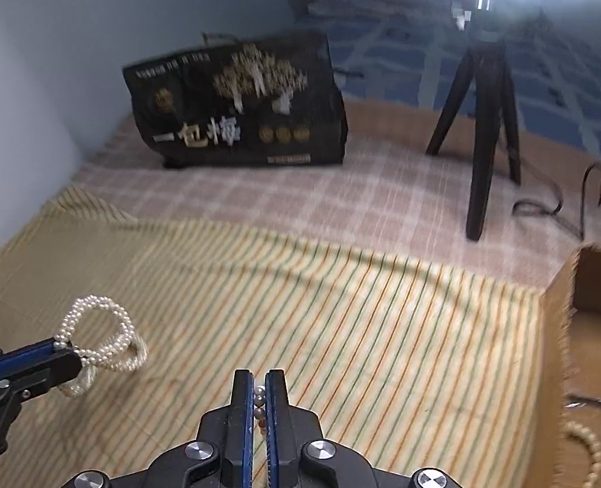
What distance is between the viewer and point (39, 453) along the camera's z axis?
0.20 meters

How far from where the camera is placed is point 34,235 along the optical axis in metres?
0.38

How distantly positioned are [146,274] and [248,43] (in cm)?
24.0

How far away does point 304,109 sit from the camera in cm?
33.8

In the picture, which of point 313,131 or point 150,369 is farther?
point 313,131

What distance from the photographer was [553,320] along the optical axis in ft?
0.64

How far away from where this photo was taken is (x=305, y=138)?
14.04 inches

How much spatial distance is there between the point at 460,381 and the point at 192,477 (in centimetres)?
20.1

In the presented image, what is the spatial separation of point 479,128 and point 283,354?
239mm

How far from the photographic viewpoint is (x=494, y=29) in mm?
213

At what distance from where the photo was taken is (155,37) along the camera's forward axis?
0.55 metres

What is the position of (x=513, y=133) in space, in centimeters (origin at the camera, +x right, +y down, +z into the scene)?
(20.9, -11.3, 29.2)

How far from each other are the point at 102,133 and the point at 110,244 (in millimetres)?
280

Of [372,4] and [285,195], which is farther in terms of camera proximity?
[372,4]

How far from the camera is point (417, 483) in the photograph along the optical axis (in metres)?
0.06

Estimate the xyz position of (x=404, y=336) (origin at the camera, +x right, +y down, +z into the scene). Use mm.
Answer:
(74, 63, 238)

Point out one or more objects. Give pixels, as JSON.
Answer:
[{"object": "bead bracelet", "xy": [584, 465]}, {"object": "thin pearl strand", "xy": [258, 406]}]

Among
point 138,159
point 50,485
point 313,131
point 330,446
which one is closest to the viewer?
point 330,446
